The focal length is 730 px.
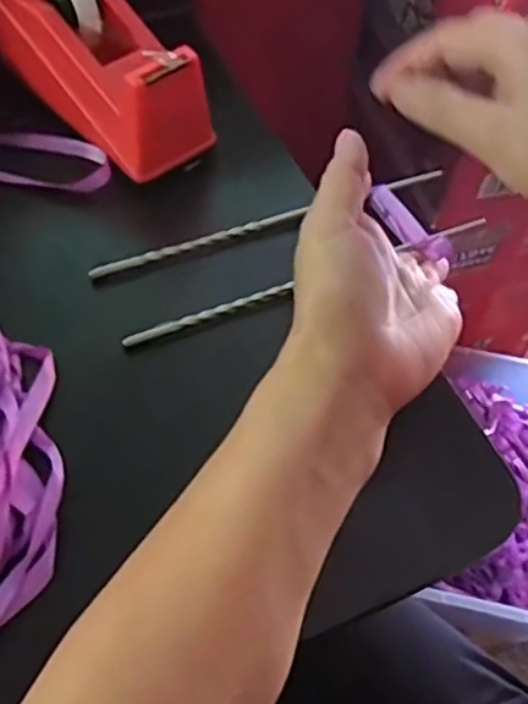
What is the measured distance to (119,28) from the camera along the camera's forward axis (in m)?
0.447

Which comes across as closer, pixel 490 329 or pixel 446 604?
pixel 446 604

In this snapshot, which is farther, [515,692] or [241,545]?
[515,692]

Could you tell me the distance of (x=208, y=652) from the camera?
0.825ft

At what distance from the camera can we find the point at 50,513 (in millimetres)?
326

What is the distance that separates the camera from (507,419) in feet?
2.647

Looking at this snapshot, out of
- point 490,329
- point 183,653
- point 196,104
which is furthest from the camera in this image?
point 490,329

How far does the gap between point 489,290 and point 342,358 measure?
0.706 m

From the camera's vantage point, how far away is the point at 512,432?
0.801 metres

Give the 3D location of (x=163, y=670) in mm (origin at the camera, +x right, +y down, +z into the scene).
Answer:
(-34, 107, 242)

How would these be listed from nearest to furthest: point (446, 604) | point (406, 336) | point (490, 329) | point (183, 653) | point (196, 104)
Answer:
point (183, 653) < point (406, 336) < point (196, 104) < point (446, 604) < point (490, 329)

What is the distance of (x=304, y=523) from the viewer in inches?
11.15

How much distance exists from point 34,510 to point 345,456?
13.9 cm

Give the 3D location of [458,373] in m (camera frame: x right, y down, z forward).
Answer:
(0.230, 0.026, 0.861)

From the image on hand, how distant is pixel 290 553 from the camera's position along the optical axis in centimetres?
27.7

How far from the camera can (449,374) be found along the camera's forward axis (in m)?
0.869

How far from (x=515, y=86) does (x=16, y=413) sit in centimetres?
26.2

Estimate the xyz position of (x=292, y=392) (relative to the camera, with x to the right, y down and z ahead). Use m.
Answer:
(0.012, 0.016, 0.293)

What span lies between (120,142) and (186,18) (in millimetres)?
204

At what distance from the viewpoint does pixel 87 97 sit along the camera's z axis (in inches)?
17.42

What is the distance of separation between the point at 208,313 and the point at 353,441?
0.420 ft

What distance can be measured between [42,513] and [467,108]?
0.845 feet

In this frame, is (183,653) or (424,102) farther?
(424,102)
